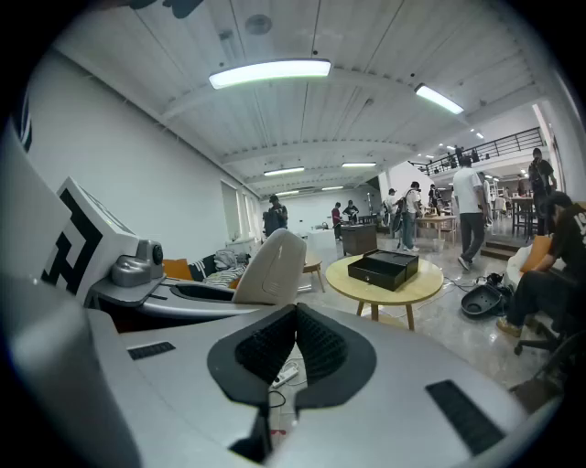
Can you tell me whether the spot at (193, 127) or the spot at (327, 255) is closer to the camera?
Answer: the spot at (193, 127)
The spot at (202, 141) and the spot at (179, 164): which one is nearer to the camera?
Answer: the spot at (179, 164)
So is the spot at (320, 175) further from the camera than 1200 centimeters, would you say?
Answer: no
